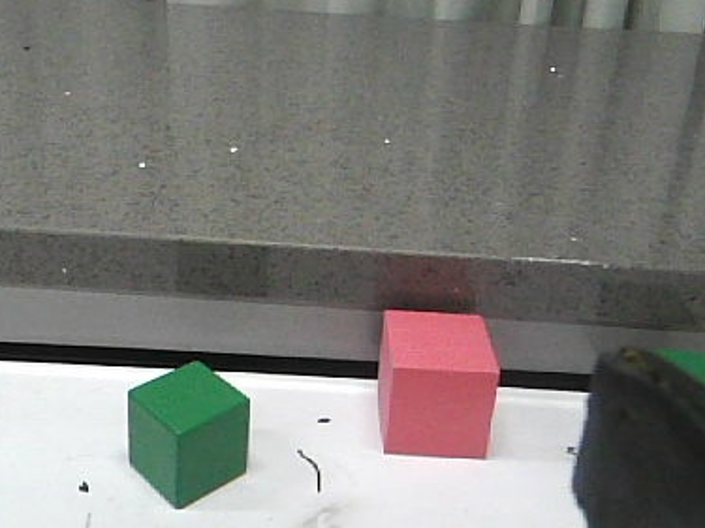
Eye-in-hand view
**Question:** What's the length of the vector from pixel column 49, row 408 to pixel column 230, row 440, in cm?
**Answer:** 12.8 cm

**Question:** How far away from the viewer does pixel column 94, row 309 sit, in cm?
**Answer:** 58.3 cm

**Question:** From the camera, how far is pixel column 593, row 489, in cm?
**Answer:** 10.2 cm

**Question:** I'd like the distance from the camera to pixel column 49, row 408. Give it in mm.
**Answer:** 553 mm

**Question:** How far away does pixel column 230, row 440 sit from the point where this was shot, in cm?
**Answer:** 49.9 cm

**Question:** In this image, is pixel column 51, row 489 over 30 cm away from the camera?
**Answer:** yes

